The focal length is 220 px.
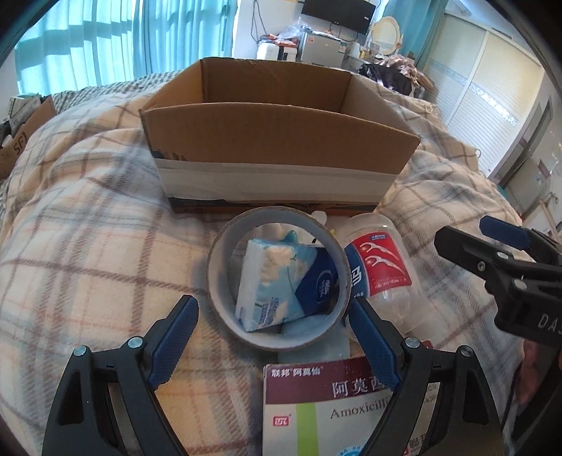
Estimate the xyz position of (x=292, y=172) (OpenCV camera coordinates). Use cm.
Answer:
(1.4, -5.2, 15.9)

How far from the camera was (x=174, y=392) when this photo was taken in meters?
0.075

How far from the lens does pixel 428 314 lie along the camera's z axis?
0.411 ft

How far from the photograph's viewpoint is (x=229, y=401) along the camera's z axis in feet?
0.283

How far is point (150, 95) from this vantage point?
24.0 cm

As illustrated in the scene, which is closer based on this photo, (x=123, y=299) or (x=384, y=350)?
(x=384, y=350)

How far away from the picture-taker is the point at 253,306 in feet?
0.381

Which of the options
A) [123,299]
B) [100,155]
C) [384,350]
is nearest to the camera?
[384,350]

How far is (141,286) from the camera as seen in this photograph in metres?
0.103

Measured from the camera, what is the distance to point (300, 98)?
0.263m

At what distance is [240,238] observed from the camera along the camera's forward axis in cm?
12.8

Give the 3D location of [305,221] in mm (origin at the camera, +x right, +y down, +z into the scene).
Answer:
(18, -11, 119)

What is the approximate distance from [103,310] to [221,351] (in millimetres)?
69

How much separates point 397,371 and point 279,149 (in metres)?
0.144

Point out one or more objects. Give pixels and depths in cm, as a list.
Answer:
- crinkly blue-and-white tissue packet (270, 284): 11.5 cm
- soft woven plaid blanket (88, 246): 9.7 cm
- maroon-and-white cardboard amoxicillin box (327, 403): 7.8 cm

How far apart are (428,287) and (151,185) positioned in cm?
26.5

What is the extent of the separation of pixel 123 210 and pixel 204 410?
144 millimetres

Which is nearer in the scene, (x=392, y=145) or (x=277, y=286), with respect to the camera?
(x=277, y=286)
